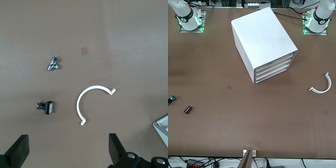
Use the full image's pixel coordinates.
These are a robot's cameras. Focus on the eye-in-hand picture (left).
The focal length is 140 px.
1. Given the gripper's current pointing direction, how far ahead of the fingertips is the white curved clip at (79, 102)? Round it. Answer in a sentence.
Projected onto the approach axis, the distance from the fingertips to the white curved clip at (79, 102) comes to 40 centimeters.
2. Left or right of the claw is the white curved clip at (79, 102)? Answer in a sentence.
Measured against the claw, the white curved clip at (79, 102) lies right.
